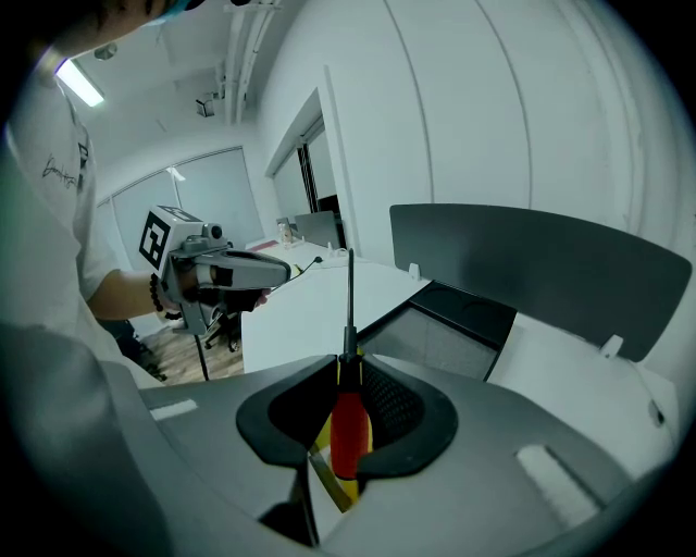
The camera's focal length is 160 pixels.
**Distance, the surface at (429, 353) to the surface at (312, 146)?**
1.732 meters

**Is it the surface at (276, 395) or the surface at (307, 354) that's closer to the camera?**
The surface at (276, 395)

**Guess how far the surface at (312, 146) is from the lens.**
1.264 meters

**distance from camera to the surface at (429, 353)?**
0.233 meters

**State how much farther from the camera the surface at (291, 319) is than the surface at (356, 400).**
0.376 meters

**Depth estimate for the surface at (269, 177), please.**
2.387 meters

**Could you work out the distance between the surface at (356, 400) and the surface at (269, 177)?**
3.187 meters

